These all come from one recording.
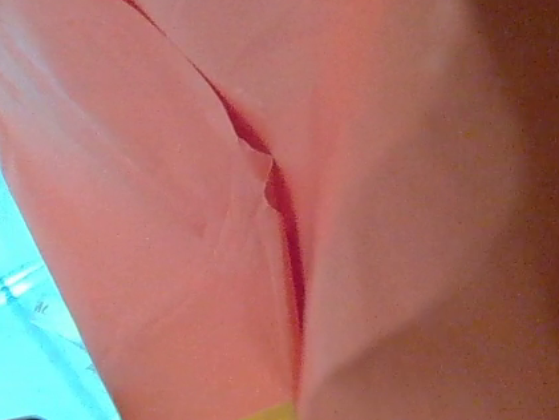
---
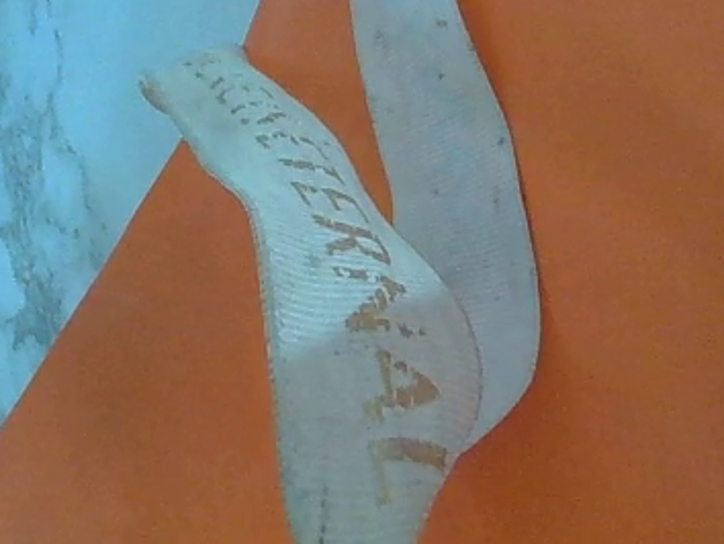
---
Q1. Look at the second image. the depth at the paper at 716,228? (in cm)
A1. About 13.6 cm

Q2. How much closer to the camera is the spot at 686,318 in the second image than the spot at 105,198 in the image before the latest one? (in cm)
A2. 2.8 cm

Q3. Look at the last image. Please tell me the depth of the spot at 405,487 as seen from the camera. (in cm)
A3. About 7.7 cm

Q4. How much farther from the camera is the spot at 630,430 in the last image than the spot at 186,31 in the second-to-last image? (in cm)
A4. 2.4 cm

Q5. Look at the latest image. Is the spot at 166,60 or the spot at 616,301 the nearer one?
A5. The spot at 616,301

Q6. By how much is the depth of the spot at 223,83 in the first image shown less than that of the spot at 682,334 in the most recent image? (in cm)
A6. 2.2 cm

